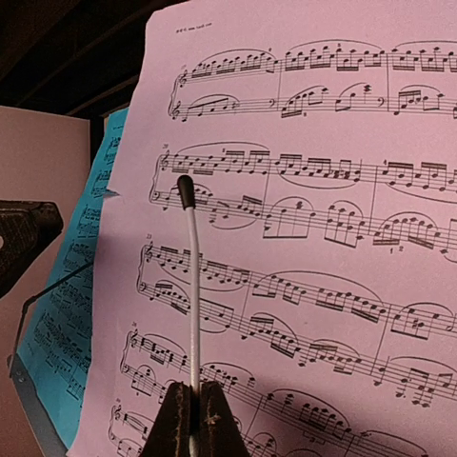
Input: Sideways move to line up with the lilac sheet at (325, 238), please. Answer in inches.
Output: 2 in right
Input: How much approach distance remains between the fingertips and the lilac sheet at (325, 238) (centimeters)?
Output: 3 cm
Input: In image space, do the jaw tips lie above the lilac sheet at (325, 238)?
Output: no
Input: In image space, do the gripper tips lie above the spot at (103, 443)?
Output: yes
